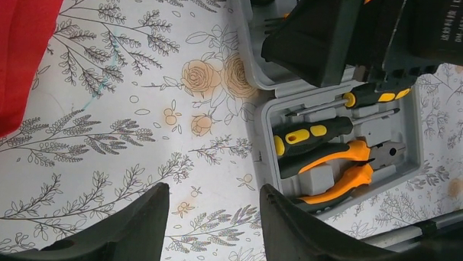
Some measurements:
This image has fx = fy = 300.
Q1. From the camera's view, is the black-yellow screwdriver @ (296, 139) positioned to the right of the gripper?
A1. yes

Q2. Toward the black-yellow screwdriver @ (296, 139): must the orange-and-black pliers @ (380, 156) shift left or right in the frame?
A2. left

